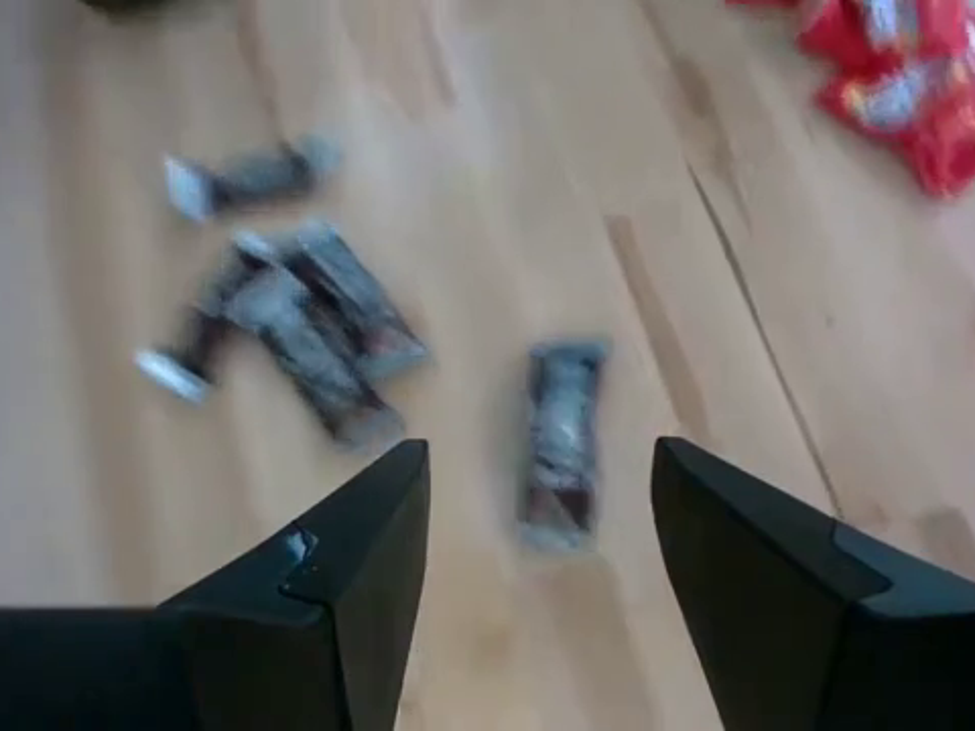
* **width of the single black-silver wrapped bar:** 25 mm
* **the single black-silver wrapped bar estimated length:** 82 mm
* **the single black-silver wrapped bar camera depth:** 252 mm
